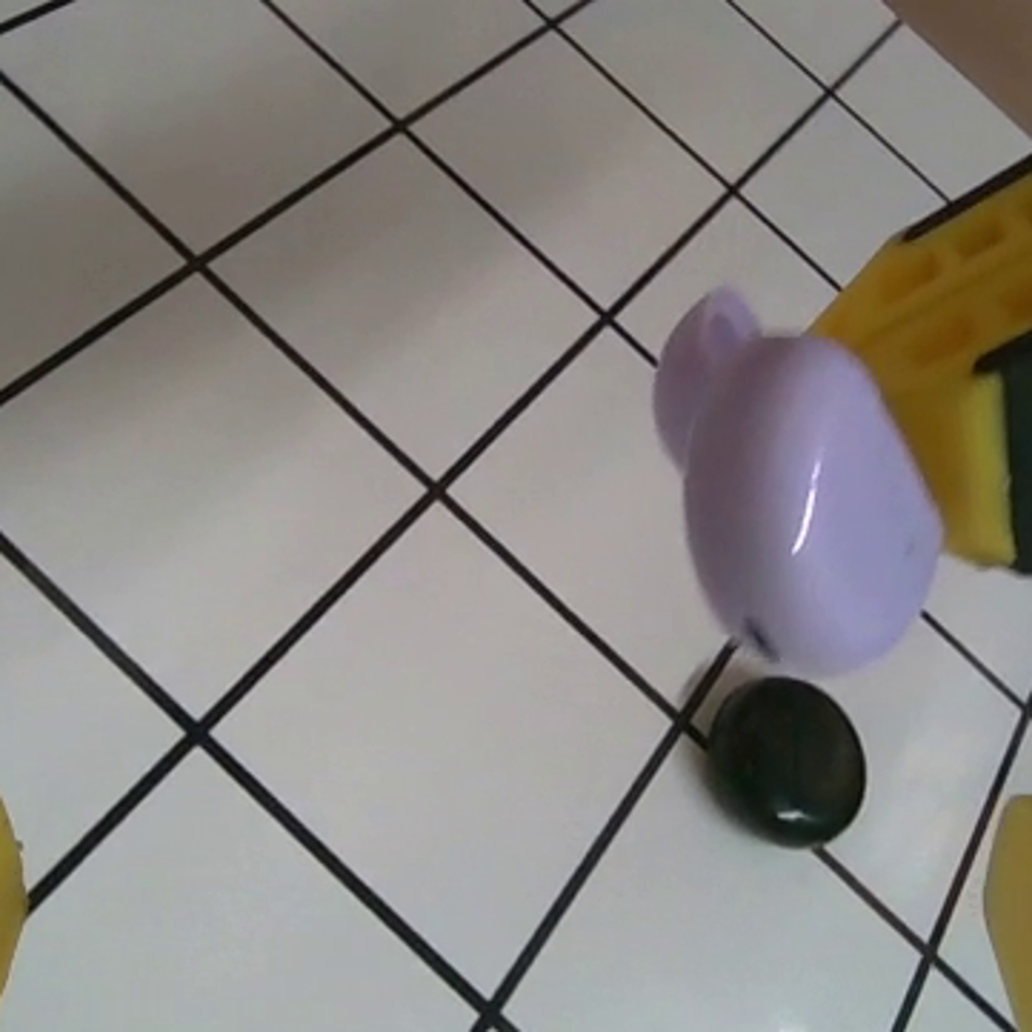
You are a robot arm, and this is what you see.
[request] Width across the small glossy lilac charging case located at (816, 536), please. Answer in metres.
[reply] 0.03m
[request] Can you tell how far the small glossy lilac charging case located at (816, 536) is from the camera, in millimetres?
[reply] 137mm
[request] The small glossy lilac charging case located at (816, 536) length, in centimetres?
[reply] 5cm
